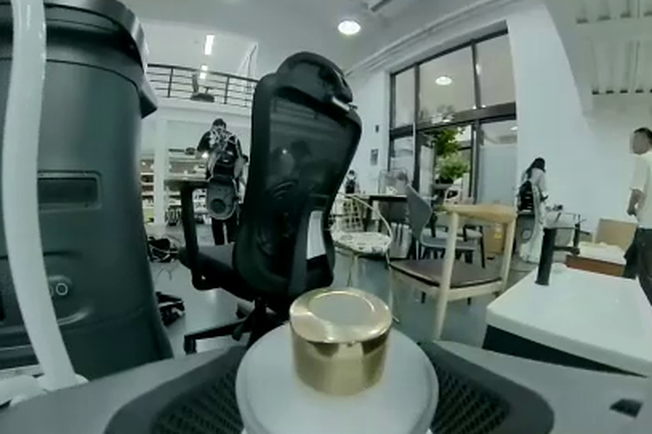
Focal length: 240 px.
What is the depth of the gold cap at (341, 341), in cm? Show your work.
Real size: about 2.5 cm
Edges: (293, 341), (385, 341)
Apparent size = 385 - 293 = 92 px
Distance from the camera = focal length * real size / apparent size = 240 * 2.5 / 92 = 6.5 cm
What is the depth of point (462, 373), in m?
0.061
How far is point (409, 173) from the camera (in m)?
5.868
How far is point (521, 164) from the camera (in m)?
3.542
